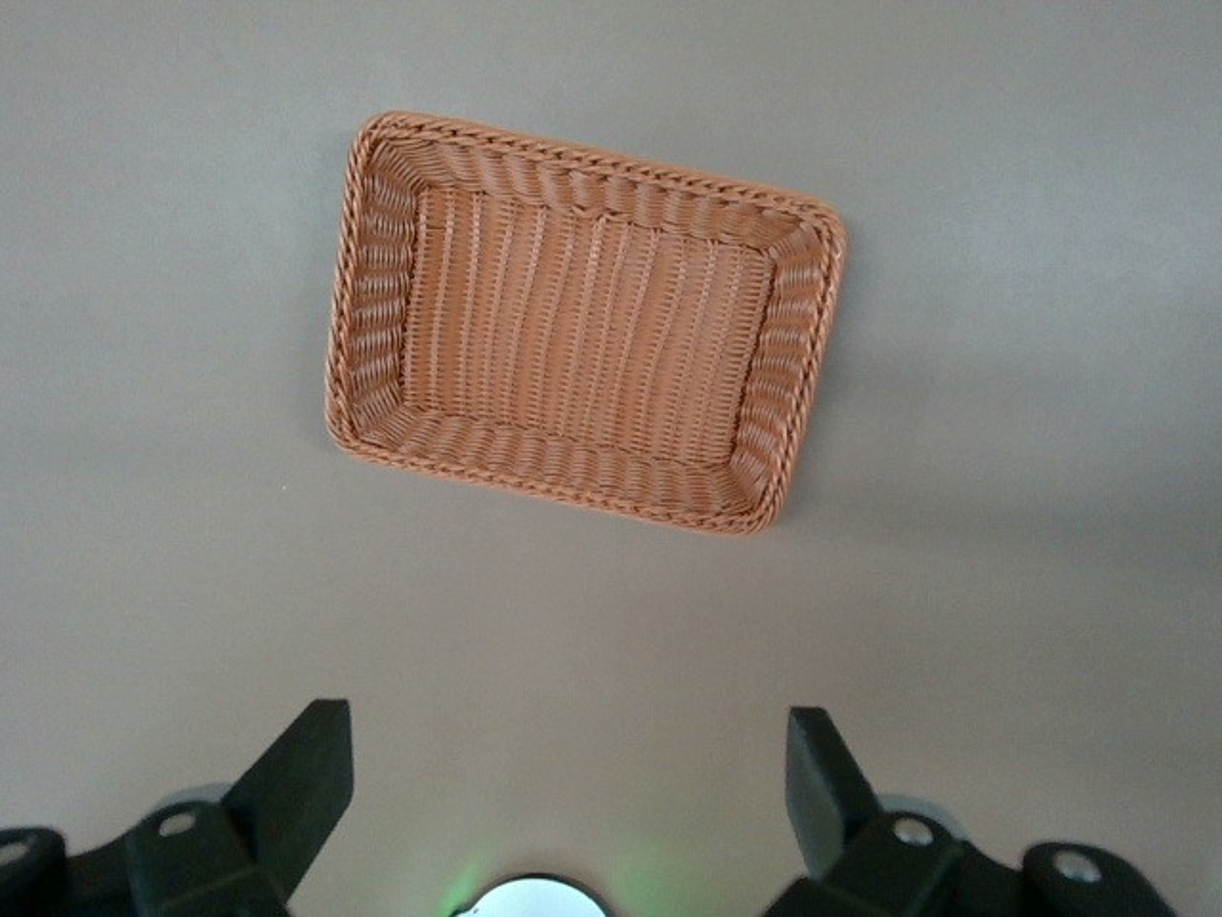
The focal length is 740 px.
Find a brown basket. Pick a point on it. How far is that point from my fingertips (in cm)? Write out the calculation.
Where the fingertips would meet: pixel (570, 746), depth ≈ 16.4 cm
Brown basket: pixel (579, 325), depth ≈ 57.6 cm
Ahead = object depth − fingertip depth = 57.6 − 16.4 = 41.2 cm
Right of the fingertips ≈ -1.9 cm
Down from the fingertips ≈ -17.2 cm
Total distance = √(ahead² + right² + down²) = √(41.2² + (-1.9)² + (-17.2)²) = 44.7 cm
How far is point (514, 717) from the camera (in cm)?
66.4
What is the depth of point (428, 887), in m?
0.712
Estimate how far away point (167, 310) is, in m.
0.585
